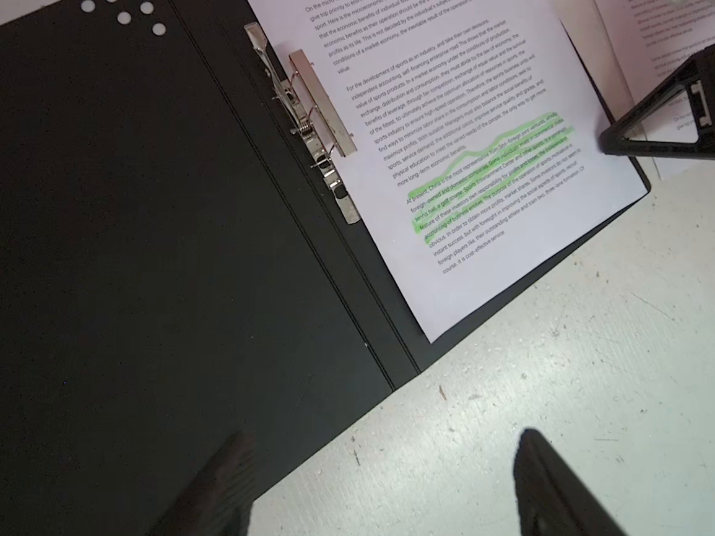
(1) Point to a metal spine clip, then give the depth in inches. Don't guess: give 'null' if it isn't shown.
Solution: column 304, row 118, 11.1 in
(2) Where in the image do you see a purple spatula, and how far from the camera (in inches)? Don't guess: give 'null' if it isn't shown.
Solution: null
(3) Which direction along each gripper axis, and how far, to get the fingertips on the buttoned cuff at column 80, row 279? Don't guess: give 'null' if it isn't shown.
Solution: null
